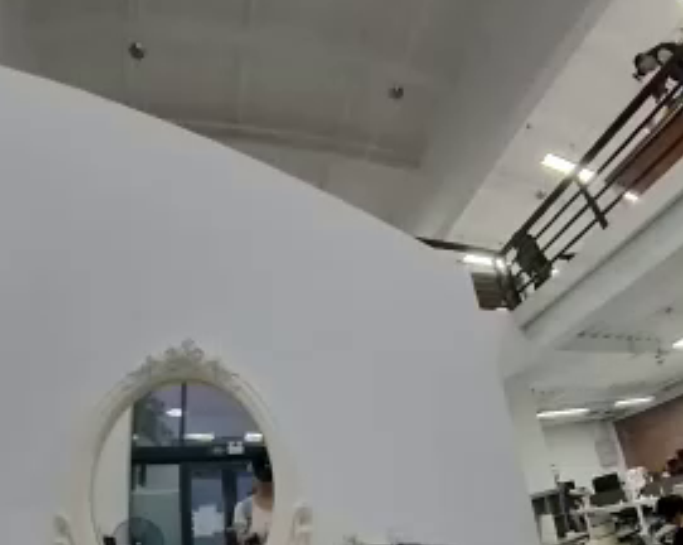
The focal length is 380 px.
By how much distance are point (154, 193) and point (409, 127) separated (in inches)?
174.27

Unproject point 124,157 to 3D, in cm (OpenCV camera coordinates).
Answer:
(-84.6, -46.9, 143.9)

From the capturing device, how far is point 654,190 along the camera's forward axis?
8.114ft

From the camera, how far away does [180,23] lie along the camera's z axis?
3942mm

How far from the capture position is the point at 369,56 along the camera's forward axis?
172.82 inches

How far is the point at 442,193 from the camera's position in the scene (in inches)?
214.53

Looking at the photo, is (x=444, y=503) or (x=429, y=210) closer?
(x=444, y=503)

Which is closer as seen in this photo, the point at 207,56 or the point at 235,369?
the point at 235,369

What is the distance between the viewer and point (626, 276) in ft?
8.961

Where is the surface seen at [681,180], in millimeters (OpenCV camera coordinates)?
(2467, -815, 2212)

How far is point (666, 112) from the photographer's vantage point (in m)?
2.551

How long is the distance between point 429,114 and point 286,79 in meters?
1.877

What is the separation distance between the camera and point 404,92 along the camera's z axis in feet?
15.493

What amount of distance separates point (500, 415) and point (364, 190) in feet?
16.321

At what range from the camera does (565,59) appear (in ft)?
12.039

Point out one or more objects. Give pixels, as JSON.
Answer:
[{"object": "oval mirror", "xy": [182, 485]}]

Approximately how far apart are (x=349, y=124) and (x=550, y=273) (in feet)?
10.535
